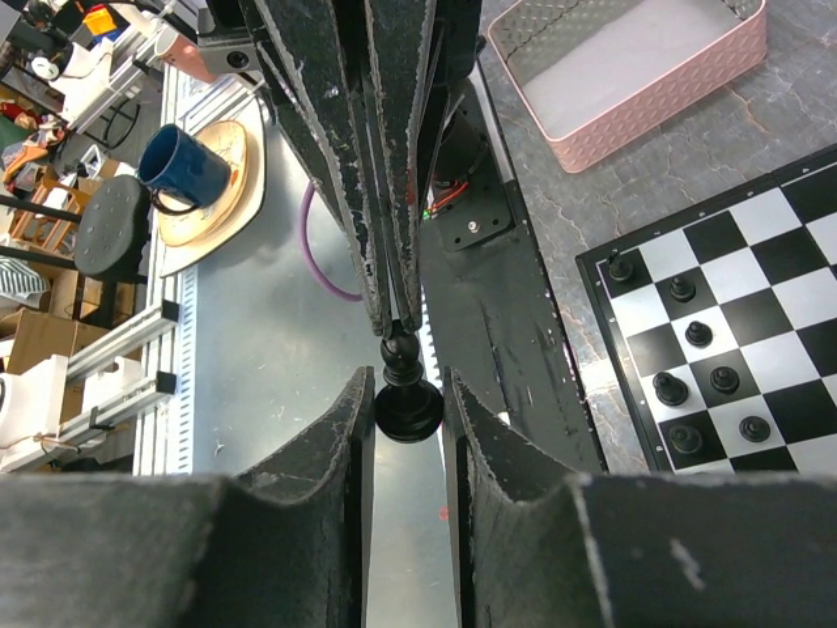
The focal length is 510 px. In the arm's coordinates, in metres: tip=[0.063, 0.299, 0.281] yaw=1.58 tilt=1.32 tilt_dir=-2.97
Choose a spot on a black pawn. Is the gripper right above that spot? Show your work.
Black pawn: pixel (672, 391)
Going straight down, the gripper lands at: (408, 377)
Gap right in the picture: about 0.048 m
Gap up in the picture: about 0.036 m (as if seen from straight overhead; perspective puts the point's pixel below the landing spot)
Picture right, in the arm's axes = (cos(yaw), sin(yaw)) = (cos(1.58), sin(1.58)) = (-0.009, 1.000)
Picture up, in the arm's axes = (-sin(yaw), cos(yaw)) = (-1.000, -0.009)
Move = gap right * picture right + gap up * picture up = 0.048 * (-0.009, 1.000) + 0.036 * (-1.000, -0.009) = (-0.036, 0.048) m
Goal = tip + move = (0.063, 0.299) + (-0.036, 0.048) = (0.027, 0.347) m
Length of the move = sqrt((-0.036)^2 + 0.048^2) = 0.060 m
Lined up (within 0.02 m)? 0.060 >= 0.02, so no
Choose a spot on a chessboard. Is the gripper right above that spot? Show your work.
Chessboard: pixel (713, 300)
Going straight down, the gripper lands at: (408, 377)
Gap right in the picture: about 0.083 m
Gap up in the picture: about 0.096 m
Picture right, in the arm's axes = (cos(yaw), sin(yaw)) = (cos(1.58), sin(1.58)) = (-0.009, 1.000)
Picture up, in the arm's axes = (-sin(yaw), cos(yaw)) = (-1.000, -0.009)
Move = gap right * picture right + gap up * picture up = 0.083 * (-0.009, 1.000) + 0.096 * (-1.000, -0.009) = (-0.097, 0.082) m
Goal = tip + move = (0.063, 0.299) + (-0.097, 0.082) = (-0.034, 0.381) m
Length of the move = sqrt((-0.097)^2 + 0.082^2) = 0.127 m
Lined up (within 0.02 m)? 0.127 >= 0.02, so no
